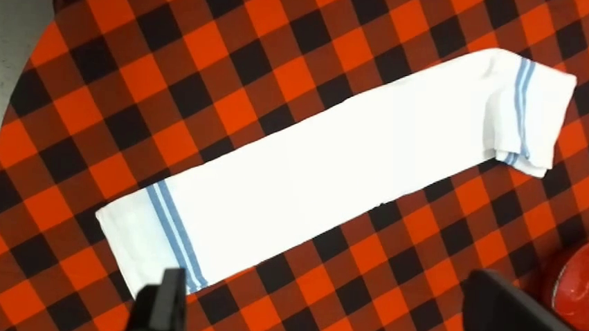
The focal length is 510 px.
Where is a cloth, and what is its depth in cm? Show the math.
Position in the image: (324, 167)
Opposite edges: (110, 246), (572, 93)
Size in pixels = sqrt((572 - 110)**2 + (246 - 93)**2) = 487 px
True size ~ 62.3 cm
Distance from the camera = focal length * true size / size in pixels = 510 * 62.3 / 487 = 65.2 cm
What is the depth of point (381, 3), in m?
0.600
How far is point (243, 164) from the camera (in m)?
0.602
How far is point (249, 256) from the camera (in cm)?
62.0
